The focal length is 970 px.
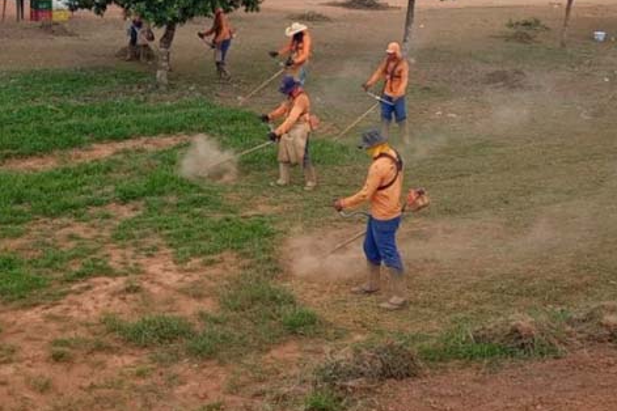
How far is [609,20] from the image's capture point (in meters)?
34.9

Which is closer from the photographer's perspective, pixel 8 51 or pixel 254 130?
pixel 254 130

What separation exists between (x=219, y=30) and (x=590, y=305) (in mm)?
12039

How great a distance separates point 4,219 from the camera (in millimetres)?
10573

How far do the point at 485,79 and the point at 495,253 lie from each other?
11.6 m

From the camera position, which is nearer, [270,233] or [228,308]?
[228,308]

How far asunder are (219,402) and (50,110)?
30.5ft

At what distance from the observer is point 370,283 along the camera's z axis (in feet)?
30.8

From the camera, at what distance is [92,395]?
7.07 metres

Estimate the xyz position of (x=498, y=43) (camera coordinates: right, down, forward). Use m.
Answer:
(5.31, -4.56, 27.75)

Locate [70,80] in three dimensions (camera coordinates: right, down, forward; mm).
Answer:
(-4497, -2361, 17943)

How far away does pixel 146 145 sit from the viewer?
46.0 ft

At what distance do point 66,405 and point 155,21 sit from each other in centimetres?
1096

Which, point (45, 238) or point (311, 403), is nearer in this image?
point (311, 403)

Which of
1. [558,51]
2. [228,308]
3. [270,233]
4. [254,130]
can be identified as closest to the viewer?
[228,308]

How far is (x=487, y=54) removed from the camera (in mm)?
25560

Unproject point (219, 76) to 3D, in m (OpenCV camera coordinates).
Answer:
(-1.83, -2.64, 19.73)

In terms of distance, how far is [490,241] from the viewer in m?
10.9

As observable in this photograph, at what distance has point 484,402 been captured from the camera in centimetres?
721

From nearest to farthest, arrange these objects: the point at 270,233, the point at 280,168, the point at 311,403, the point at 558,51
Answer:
the point at 311,403, the point at 270,233, the point at 280,168, the point at 558,51

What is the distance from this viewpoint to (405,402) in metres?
7.22

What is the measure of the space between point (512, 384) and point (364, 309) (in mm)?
1840

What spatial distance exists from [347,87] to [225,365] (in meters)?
12.8
